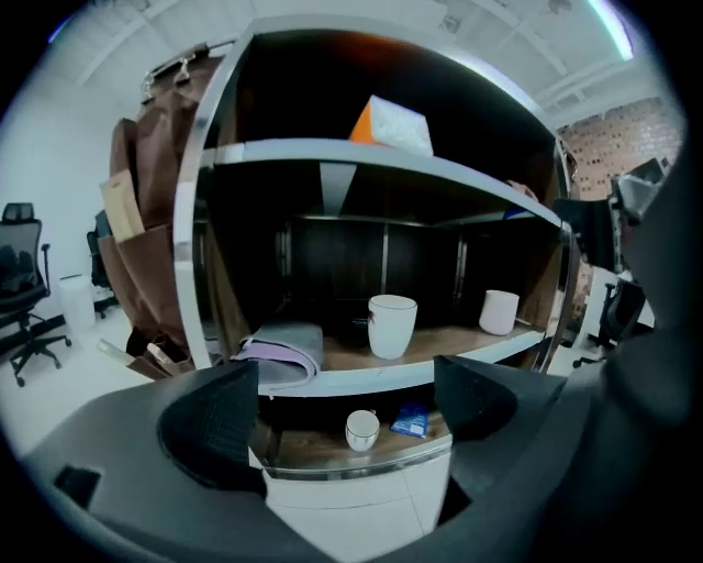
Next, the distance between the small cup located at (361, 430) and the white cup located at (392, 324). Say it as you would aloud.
ten inches
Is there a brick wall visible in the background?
Yes, part of a brick wall can be seen on the right side.
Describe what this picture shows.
A wide-angle view past a gripper shows a shelving unit holding white cups, a folded grey cloth, a blue packet and an orange-and-white box, with brown fabric hanging on the left and office chairs in the background.
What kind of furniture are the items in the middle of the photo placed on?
They are on a shelving unit with dark wooden shelves and pale metallic edges.
